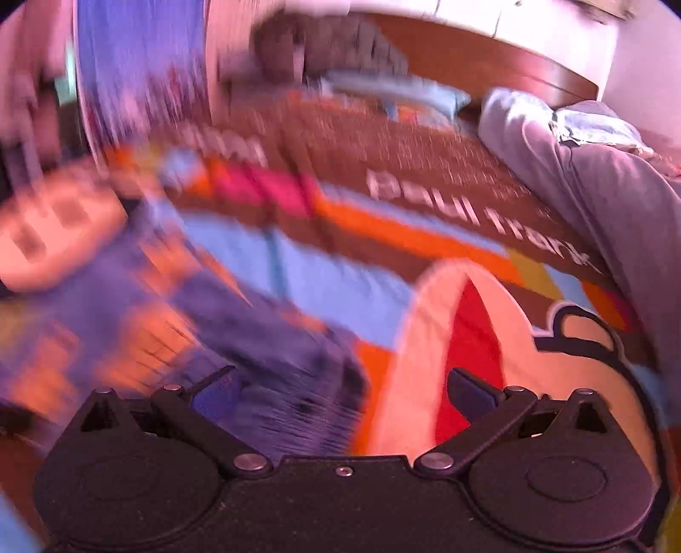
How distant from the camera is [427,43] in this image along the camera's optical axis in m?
1.28

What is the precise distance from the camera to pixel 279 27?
109.7 cm

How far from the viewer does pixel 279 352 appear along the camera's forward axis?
0.559 feet

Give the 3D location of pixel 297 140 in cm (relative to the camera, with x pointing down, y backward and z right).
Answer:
(-31.1, -59.4, -9.7)

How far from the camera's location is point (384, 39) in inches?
50.65

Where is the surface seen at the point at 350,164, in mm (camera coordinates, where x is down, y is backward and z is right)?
(-222, -525, 10)

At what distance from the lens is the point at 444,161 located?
0.67 meters

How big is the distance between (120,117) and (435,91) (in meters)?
1.33

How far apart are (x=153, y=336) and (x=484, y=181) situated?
65.7cm

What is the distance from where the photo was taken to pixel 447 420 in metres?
0.19

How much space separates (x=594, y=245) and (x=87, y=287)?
686 mm

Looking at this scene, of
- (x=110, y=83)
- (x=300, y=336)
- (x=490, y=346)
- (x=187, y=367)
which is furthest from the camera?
(x=110, y=83)

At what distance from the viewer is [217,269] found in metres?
0.23

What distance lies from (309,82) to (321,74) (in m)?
0.08

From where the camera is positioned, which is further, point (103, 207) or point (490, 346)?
point (103, 207)

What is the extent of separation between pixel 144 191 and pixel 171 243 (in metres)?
0.19

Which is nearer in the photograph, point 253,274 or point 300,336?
point 300,336

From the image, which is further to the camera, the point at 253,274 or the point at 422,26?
the point at 422,26

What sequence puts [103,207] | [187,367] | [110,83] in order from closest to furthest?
[187,367]
[103,207]
[110,83]

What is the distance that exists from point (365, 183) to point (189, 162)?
0.28 meters

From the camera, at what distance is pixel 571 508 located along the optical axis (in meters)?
0.04

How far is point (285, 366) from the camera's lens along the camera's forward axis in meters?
0.16

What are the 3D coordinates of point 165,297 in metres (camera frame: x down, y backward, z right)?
(0.004, -0.185, -0.118)
